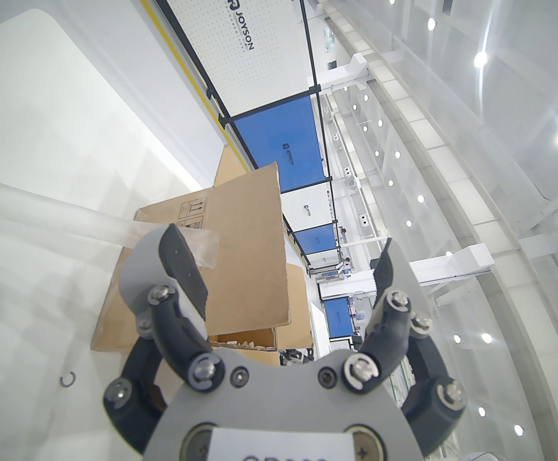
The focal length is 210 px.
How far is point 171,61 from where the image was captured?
160.2 centimetres

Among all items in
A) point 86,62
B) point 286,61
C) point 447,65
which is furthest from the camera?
point 447,65

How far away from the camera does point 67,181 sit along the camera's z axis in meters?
0.275

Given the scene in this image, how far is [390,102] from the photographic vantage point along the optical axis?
5981mm

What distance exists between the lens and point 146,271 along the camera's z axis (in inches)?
3.29

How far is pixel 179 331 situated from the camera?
0.069 meters

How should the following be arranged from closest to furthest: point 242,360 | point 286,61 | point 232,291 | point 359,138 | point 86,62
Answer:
point 242,360
point 232,291
point 86,62
point 286,61
point 359,138

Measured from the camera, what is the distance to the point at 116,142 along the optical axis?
36.2 cm

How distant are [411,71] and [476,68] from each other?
207.2 cm

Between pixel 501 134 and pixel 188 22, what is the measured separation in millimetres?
5243

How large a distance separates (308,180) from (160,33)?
2.392m

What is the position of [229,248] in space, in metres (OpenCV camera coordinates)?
(-0.067, 0.021, 0.251)

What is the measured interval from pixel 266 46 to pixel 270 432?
2459mm

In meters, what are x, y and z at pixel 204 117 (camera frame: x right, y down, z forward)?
(-0.785, -1.103, 1.993)

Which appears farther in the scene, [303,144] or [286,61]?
[303,144]

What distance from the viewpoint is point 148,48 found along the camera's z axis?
4.438 feet

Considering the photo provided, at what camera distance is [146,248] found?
0.299 ft

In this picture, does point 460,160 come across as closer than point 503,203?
No

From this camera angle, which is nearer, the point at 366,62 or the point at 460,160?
the point at 460,160

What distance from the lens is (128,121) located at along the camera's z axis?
0.395 metres

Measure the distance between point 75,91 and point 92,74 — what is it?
60mm

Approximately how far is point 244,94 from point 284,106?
450mm

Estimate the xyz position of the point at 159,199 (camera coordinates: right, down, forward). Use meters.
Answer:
(-0.270, -0.067, 0.439)
